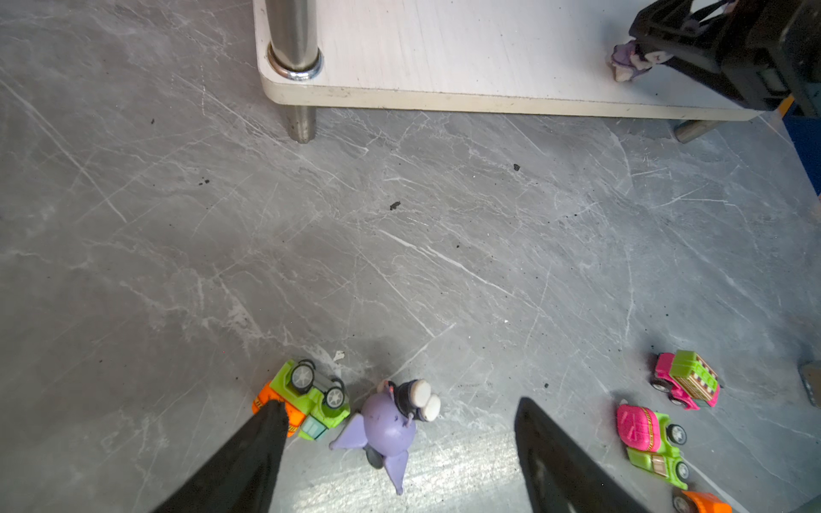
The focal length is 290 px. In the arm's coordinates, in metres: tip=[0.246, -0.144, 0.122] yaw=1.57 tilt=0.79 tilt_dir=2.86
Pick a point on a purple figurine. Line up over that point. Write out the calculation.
Purple figurine: pixel (388, 428)
Spot straight below the gripper: (352, 378)
Error right in the image ≈ 0.018 m
Error up in the image ≈ -0.023 m
Image right, in the arm's axes = (cos(yaw), sin(yaw)) = (cos(1.57), sin(1.57)) = (0.001, 1.000)
Image up, in the arm's axes = (-sin(yaw), cos(yaw)) = (-1.000, 0.001)
Move = error right × image right + error up × image up = 0.018 × (0.001, 1.000) + (-0.023) × (-1.000, 0.001) = (0.023, 0.018) m
Target = tip + move = (0.246, -0.144) + (0.023, 0.018) = (0.269, -0.126) m
Distance to move = √(0.023² + 0.018²) = 0.029 m
Already lined up (within 0.02 m)? 0.029 ≥ 0.02, so no
